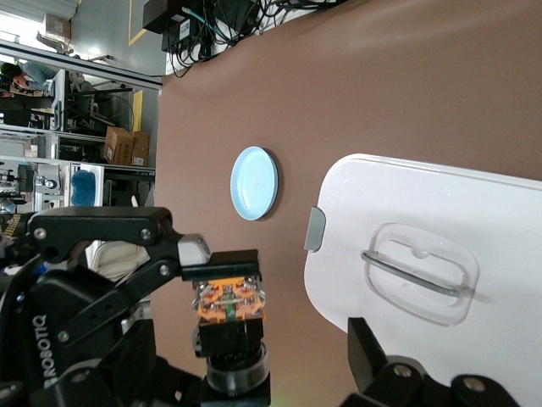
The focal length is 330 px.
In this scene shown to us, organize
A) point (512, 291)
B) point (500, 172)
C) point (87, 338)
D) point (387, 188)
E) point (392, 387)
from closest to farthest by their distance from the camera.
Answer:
1. point (392, 387)
2. point (87, 338)
3. point (512, 291)
4. point (387, 188)
5. point (500, 172)

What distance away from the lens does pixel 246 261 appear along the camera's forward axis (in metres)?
0.16

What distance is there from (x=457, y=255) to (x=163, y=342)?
4.137ft

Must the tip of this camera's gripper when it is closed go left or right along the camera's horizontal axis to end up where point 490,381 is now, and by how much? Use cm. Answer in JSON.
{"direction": "right", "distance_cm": 7.5}

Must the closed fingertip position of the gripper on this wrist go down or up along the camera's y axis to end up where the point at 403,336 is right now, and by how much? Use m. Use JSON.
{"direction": "down", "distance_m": 0.093}

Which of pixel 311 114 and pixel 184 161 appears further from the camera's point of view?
pixel 184 161

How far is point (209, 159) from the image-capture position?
102.7 centimetres

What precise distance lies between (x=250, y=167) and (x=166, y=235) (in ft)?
2.28

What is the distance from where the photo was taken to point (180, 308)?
1.19 m

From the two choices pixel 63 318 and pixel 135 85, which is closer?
pixel 63 318

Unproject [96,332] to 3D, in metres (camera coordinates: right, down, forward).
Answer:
(-0.087, 0.063, 0.160)

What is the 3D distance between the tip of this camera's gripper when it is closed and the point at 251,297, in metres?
0.01

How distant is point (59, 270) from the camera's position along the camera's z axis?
0.17m

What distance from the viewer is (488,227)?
31.5 cm

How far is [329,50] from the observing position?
666mm

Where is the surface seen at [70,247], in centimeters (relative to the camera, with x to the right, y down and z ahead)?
(-9.9, 2.1, 15.9)

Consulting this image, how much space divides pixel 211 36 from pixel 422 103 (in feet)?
2.55

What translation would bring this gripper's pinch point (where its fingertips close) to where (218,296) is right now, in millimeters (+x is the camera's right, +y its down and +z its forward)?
(-17, -13, 3)

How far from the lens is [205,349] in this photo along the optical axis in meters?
0.17

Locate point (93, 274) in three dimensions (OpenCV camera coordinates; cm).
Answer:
(-9.8, 3.8, 17.7)

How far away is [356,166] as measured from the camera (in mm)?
432

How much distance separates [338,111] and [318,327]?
17.38 inches

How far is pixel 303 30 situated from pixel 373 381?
0.76 meters

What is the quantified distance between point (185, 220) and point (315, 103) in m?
0.66

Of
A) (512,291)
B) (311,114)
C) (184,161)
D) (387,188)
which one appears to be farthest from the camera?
(184,161)

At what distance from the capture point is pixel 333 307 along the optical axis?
457 millimetres

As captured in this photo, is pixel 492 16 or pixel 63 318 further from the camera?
pixel 492 16
